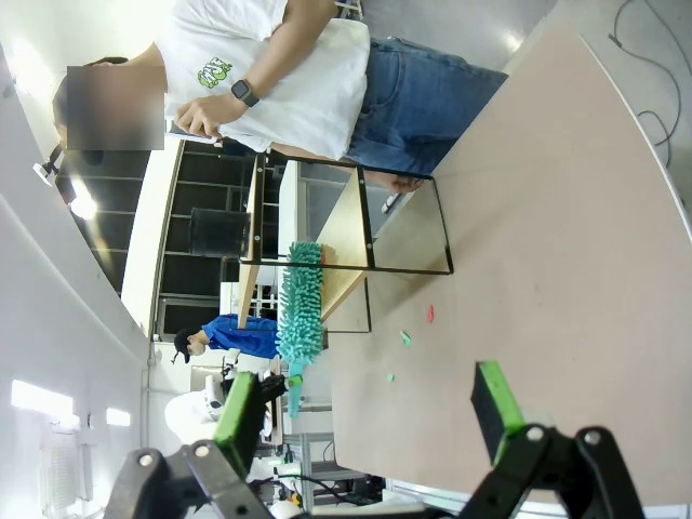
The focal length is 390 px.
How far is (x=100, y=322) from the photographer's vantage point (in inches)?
130.99

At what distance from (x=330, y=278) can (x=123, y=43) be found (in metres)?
4.436

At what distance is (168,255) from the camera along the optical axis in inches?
216.82

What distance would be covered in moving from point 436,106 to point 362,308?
1.852 ft

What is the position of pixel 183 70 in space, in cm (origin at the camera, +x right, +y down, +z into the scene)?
(-32.6, -39.1, 65.5)

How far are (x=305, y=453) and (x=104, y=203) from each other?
4992 millimetres

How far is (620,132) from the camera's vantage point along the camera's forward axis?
329 millimetres

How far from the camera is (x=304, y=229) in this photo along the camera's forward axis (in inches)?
84.30

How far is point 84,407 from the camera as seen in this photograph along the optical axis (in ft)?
9.169

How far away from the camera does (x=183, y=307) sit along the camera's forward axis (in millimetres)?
5501

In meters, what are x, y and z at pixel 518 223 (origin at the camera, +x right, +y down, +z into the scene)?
(0.237, -0.061, 0.500)

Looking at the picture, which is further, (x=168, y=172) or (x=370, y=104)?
(x=168, y=172)

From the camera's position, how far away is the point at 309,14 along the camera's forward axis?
1.908ft

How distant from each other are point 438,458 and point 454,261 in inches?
14.28

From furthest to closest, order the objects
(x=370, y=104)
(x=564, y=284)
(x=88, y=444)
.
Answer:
(x=88, y=444), (x=370, y=104), (x=564, y=284)

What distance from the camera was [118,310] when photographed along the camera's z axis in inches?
155.69

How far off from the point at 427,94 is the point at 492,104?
0.219 m

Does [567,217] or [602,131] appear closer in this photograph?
[602,131]

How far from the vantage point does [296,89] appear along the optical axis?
0.697 meters

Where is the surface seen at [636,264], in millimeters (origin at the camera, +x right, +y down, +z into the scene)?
(293, -3, 315)

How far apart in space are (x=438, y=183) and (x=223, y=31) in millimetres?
510

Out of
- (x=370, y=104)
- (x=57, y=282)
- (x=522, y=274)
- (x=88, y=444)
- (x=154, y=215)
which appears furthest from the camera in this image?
(x=154, y=215)
